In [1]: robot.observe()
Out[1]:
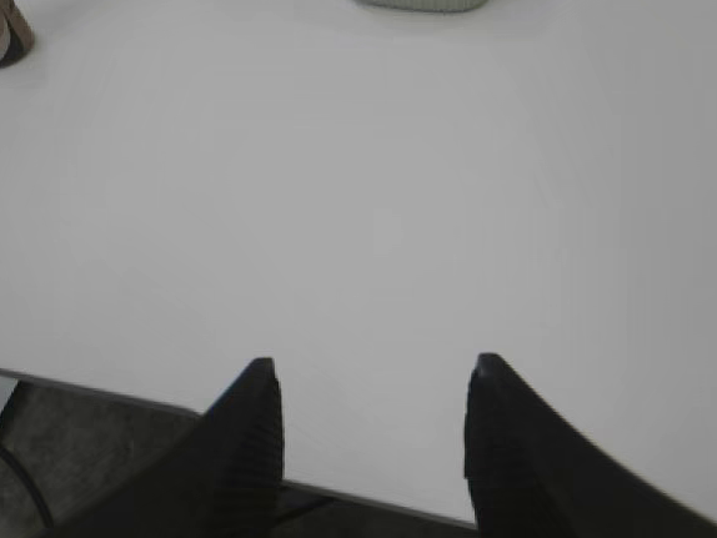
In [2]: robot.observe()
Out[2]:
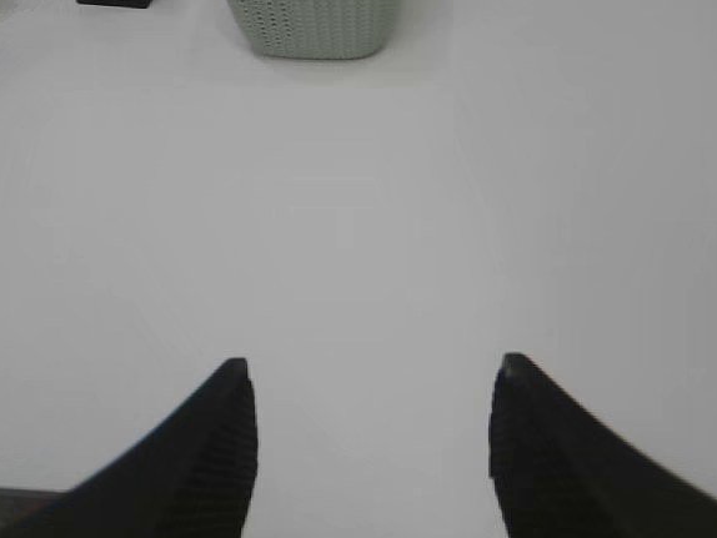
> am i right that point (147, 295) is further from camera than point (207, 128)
Nope.
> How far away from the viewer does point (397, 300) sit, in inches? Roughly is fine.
Roughly 15 inches.
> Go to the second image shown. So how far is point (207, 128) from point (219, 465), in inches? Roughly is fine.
That's roughly 17 inches.
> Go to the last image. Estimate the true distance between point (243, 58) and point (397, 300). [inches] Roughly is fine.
About 11 inches apart.
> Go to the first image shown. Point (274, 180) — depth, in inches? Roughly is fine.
Close to 17 inches.
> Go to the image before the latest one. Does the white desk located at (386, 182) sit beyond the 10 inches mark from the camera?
Yep.
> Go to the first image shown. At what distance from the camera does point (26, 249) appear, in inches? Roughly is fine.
16 inches.
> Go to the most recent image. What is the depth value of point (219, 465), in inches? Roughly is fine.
I'd say 4 inches.
